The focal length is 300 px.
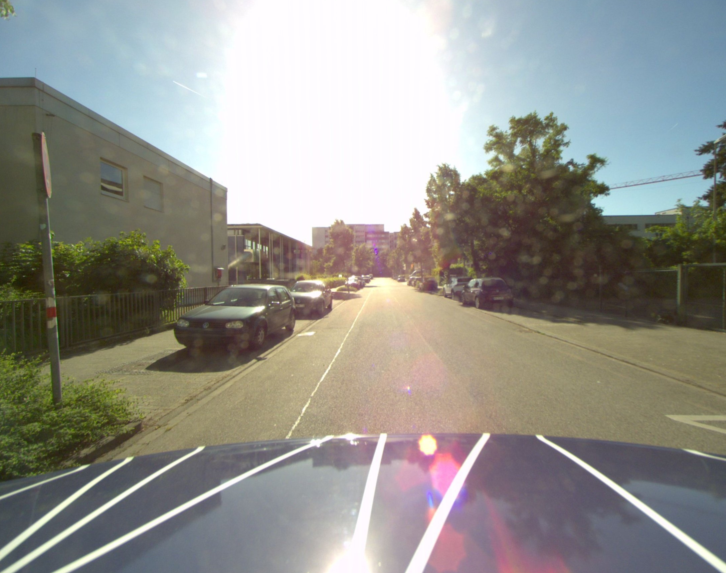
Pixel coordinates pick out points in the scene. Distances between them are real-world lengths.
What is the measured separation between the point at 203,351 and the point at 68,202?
950cm

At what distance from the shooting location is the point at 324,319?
13.0 m

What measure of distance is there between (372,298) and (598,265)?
49.2ft

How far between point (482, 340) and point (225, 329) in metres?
6.31

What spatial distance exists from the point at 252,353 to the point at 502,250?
664 inches

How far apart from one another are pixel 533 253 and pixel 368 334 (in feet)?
49.7

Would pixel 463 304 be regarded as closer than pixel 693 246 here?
Yes

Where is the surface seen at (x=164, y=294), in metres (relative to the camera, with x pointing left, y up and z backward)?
(5.89, -0.24, -9.61)

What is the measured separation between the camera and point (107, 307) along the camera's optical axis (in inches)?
353

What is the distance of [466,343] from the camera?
7709 millimetres

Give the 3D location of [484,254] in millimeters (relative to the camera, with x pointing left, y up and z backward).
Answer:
(-10027, 2613, -24136)

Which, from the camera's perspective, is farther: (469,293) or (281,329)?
(469,293)

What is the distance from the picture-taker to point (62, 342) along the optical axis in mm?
6732

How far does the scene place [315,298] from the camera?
13171mm

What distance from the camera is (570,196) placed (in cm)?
1796

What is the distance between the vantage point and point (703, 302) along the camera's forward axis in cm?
1601

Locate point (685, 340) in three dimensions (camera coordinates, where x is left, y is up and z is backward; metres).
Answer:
(-8.01, -1.33, -6.97)

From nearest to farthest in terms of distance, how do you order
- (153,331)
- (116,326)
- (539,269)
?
(116,326)
(153,331)
(539,269)

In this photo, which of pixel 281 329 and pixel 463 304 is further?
pixel 463 304

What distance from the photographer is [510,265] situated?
19.9 meters

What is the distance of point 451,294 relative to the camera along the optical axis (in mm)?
19885

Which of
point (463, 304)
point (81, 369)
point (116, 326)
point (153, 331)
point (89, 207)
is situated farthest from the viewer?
point (463, 304)

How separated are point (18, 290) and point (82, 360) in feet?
13.1
